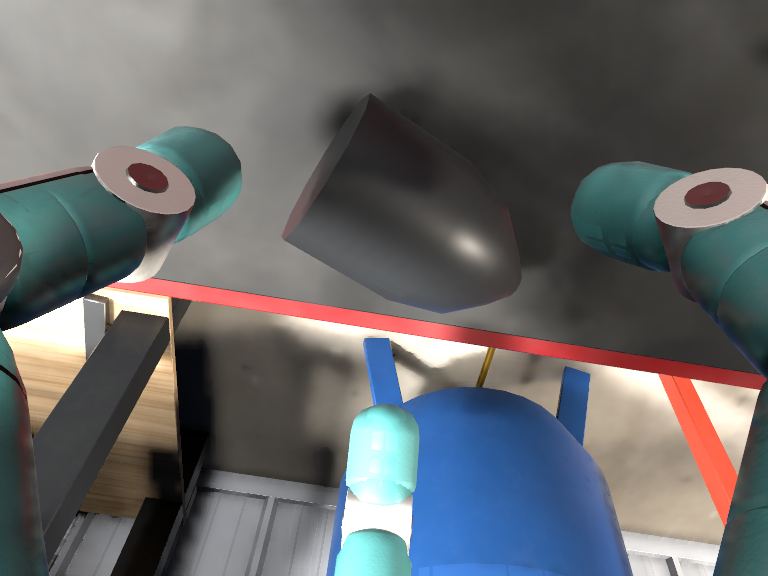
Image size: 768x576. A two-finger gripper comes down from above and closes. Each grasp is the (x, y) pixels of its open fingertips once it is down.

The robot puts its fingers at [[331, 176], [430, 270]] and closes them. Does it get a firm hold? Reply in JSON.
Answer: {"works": false, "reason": "too_narrow"}

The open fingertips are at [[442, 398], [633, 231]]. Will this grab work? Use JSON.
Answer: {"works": false, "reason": "misses"}

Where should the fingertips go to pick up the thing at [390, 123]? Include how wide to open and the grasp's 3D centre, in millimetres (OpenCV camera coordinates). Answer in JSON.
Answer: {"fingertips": [[358, 290], [432, 24]], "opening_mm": 78, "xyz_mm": [2, -30, 162]}

